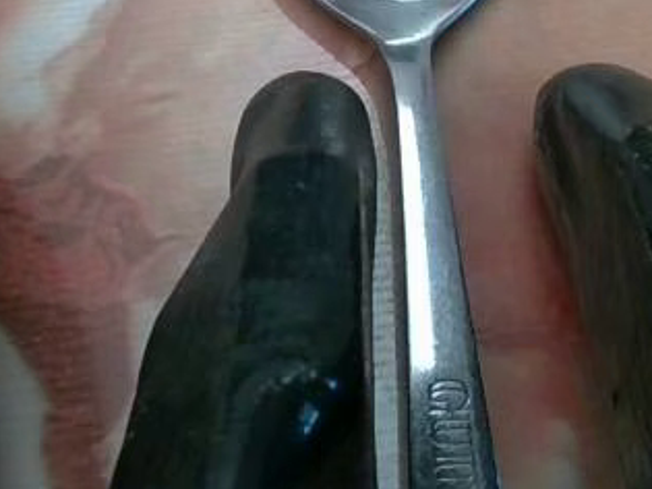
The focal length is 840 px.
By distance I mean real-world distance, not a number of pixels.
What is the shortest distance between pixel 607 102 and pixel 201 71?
0.056 metres

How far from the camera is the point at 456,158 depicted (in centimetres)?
10.9

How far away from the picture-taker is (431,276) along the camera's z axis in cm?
9.4

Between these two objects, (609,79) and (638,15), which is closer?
(609,79)

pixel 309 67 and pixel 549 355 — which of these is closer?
pixel 549 355

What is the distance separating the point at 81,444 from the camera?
0.092m

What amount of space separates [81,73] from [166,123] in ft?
0.051

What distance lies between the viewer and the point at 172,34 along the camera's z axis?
116mm

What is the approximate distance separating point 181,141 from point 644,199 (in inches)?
2.44

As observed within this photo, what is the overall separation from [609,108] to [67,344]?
0.214ft

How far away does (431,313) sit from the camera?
0.301 feet

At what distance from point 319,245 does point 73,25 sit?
0.070m

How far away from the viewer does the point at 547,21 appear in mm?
116

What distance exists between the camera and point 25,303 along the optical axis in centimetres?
10.0

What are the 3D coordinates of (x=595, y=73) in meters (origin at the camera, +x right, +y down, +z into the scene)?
(0.032, -0.020, 0.094)

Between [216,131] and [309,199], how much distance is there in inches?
1.58

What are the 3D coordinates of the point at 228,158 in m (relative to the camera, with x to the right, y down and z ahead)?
(-0.013, -0.011, 0.106)

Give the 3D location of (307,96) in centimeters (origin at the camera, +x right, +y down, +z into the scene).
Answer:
(-0.2, -1.8, 9.6)

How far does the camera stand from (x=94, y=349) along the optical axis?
0.097m

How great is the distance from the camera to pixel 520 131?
110 mm
